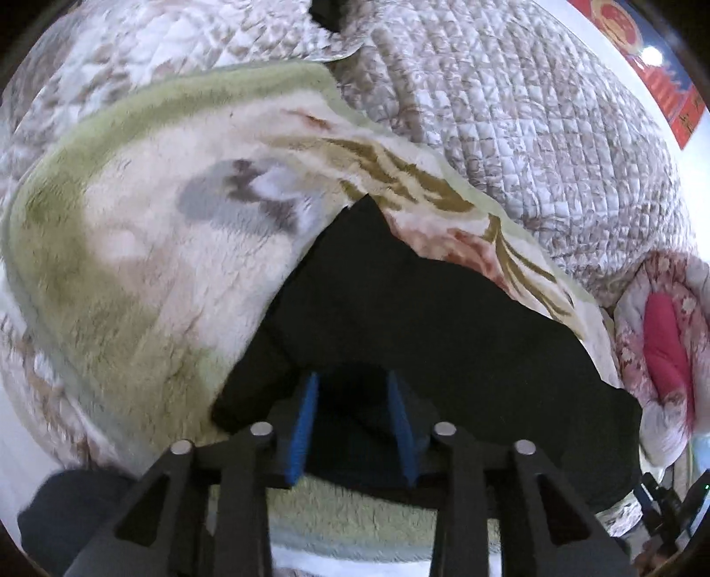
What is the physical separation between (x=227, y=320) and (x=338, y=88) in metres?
0.468

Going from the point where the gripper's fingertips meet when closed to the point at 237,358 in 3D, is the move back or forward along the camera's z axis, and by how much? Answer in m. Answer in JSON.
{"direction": "back", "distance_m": 0.023}

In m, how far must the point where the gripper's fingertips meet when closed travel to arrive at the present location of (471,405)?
0.076

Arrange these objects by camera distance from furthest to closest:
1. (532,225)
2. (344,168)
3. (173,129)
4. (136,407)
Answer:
1. (532,225)
2. (344,168)
3. (173,129)
4. (136,407)

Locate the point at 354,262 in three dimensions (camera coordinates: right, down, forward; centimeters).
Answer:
(0.2, -2.5, 15.7)

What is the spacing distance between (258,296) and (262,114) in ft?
0.676

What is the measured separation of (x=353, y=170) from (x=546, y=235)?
459 mm

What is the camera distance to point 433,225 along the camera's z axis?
0.920 feet

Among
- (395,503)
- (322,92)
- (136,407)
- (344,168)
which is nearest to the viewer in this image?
(136,407)

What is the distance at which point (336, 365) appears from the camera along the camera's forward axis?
12.1 cm

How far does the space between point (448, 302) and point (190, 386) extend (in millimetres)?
158

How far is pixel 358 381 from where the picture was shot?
12.2cm

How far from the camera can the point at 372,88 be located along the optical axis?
35.2cm

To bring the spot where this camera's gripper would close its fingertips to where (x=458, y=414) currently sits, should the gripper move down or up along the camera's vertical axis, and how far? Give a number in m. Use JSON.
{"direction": "down", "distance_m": 0.027}

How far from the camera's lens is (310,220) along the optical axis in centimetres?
15.5

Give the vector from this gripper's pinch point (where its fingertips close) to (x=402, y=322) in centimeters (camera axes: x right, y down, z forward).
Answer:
(2.9, -2.5, 2.0)

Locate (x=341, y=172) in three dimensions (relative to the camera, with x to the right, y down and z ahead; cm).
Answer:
(-0.7, -10.5, 19.8)

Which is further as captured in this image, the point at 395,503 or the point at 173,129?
the point at 173,129

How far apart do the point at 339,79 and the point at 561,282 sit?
0.543 meters

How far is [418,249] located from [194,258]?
0.195m

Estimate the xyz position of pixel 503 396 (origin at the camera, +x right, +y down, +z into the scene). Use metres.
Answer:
(0.100, 0.060, 0.152)

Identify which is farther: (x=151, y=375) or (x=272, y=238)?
(x=272, y=238)

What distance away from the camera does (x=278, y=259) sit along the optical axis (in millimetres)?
135

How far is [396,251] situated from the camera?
179mm

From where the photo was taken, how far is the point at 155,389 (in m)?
0.084

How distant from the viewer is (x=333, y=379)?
118mm

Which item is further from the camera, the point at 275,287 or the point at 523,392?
the point at 523,392
